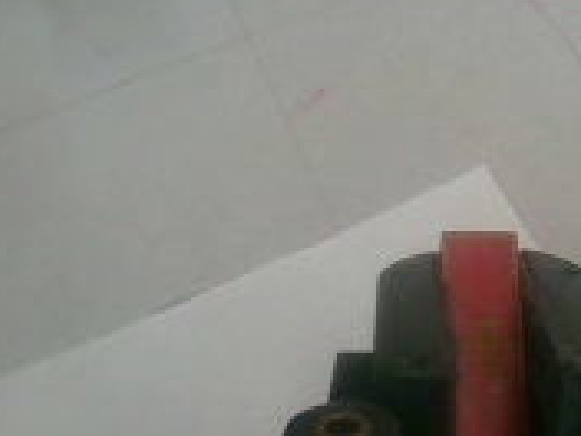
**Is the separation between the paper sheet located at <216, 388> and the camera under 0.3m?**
Yes.

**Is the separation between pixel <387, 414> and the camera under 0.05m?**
No.

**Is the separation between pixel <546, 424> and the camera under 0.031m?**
No.

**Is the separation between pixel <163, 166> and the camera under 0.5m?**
Yes.

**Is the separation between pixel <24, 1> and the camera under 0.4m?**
Yes.

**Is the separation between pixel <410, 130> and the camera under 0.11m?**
No.

